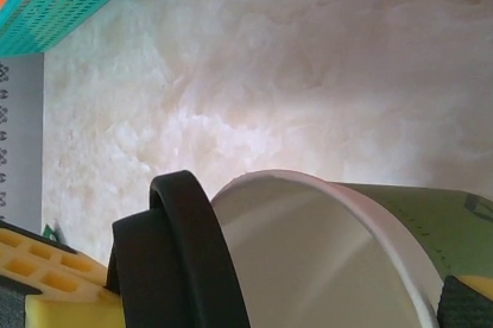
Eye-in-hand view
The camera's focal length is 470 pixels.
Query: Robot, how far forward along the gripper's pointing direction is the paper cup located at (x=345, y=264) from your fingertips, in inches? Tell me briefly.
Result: About 2.3 inches.
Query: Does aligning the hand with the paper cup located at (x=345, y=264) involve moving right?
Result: yes
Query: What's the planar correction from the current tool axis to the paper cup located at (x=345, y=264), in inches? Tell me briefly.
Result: Move 1.8 inches to the right and 1.7 inches down.
